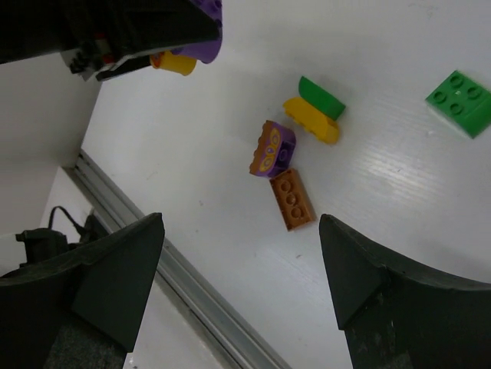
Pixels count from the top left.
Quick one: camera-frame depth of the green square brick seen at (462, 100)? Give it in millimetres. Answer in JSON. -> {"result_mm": 239}
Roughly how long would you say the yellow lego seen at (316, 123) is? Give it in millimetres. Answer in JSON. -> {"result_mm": 66}
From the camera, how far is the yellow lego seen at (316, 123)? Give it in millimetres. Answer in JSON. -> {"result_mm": 300}
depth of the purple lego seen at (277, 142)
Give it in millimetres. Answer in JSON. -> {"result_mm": 324}
